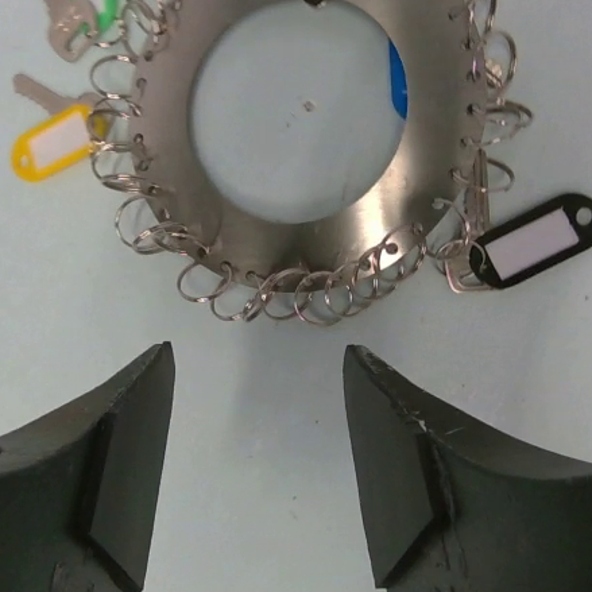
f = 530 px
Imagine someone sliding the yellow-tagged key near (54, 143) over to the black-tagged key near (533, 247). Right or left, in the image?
Right

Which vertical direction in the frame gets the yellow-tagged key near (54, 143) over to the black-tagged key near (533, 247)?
Down

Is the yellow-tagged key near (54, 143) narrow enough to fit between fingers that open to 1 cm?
No

